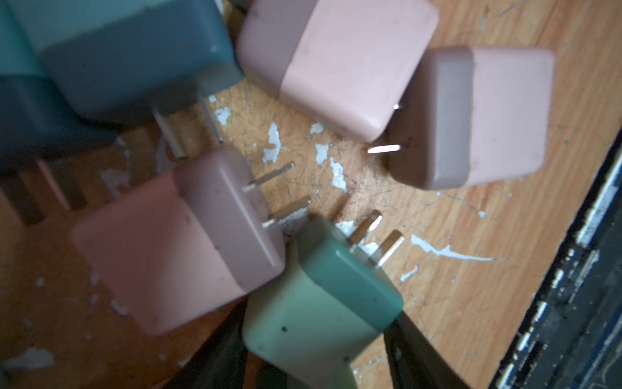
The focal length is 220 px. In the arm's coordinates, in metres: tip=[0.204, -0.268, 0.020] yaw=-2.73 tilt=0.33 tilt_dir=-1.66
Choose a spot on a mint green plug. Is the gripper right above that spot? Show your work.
Mint green plug: at (302, 323)
Where the gripper would land: (313, 304)
Error right in the image ≈ -0.007 m
Error up in the image ≈ 0.013 m, after correcting for the viewing angle (in raw pixels, the point is below the landing spot)
Image right, in the arm's axes = (cos(yaw), sin(yaw)) = (cos(-2.73), sin(-2.73)) = (-0.916, -0.400)
Image up, in the arm's axes = (-sin(yaw), cos(yaw)) = (0.400, -0.916)
Move = error right × image right + error up × image up = -0.007 × (-0.916, -0.400) + 0.013 × (0.400, -0.916) = (0.012, -0.009) m
New position = tip + move = (0.204, -0.268) + (0.012, -0.009) = (0.216, -0.277) m
Distance to move = √(0.012² + (-0.009)²) = 0.015 m
Lined up (within 0.02 m)? 0.015 < 0.02, so yes
